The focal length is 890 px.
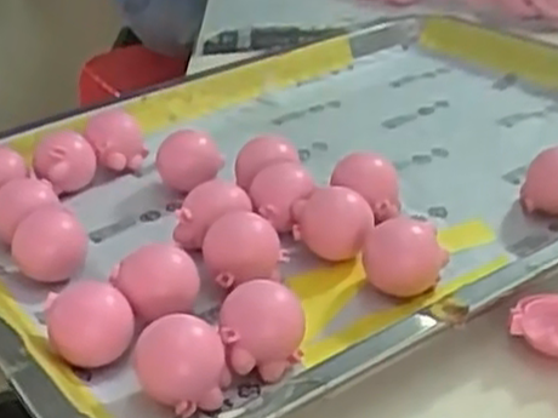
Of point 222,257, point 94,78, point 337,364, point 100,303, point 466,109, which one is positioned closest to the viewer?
point 337,364

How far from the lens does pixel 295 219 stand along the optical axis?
0.37 metres

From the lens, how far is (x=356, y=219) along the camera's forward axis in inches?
14.16

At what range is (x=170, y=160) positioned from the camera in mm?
415

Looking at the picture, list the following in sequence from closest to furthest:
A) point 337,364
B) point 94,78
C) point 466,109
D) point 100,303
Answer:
point 337,364 → point 100,303 → point 466,109 → point 94,78

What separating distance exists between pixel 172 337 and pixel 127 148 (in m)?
0.16

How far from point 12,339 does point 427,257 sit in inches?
5.99

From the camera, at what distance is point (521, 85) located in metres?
0.52

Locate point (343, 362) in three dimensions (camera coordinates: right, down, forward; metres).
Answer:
(0.021, 0.049, 0.282)

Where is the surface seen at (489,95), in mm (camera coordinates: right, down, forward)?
(120, -65, 506)

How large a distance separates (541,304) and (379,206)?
85 mm

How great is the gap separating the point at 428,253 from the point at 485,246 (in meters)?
0.04

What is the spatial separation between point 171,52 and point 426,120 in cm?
79.4

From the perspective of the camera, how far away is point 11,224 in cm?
38.0

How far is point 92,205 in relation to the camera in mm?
423

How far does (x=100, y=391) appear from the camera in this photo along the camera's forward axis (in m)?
0.30

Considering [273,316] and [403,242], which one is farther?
[403,242]

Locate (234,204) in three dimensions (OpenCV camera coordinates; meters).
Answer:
(-0.018, -0.002, 0.357)

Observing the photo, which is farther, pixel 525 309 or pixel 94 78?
pixel 94 78

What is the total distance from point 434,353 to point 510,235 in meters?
0.10

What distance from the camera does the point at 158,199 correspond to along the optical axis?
41.6cm

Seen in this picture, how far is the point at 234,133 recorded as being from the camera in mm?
486
